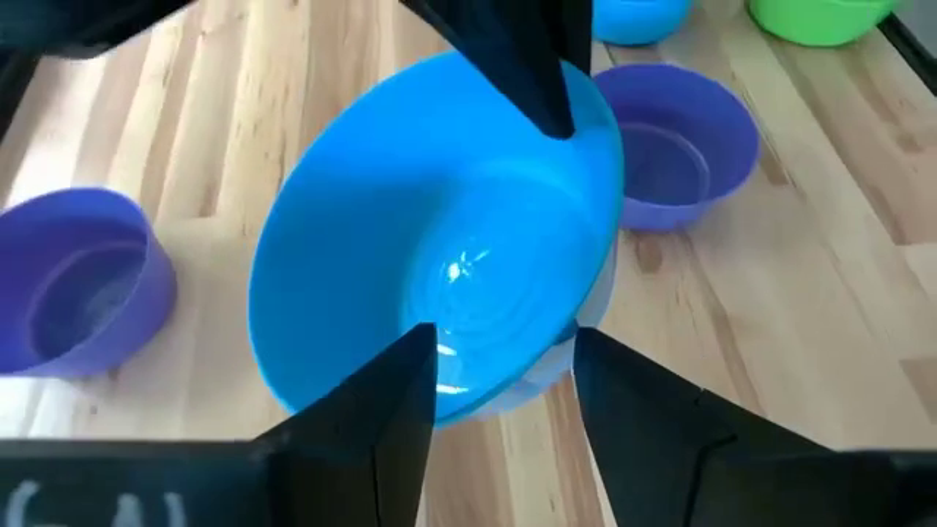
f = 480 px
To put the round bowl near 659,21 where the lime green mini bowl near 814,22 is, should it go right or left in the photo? right
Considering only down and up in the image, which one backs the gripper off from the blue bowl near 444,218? down
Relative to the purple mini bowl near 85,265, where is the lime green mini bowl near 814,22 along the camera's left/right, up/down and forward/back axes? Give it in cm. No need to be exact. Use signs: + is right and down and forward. (53, -19, 5)
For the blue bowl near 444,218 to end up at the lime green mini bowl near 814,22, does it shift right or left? right
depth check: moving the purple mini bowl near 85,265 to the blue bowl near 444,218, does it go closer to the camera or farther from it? closer
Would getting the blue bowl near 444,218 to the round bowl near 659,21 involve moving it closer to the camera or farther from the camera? farther
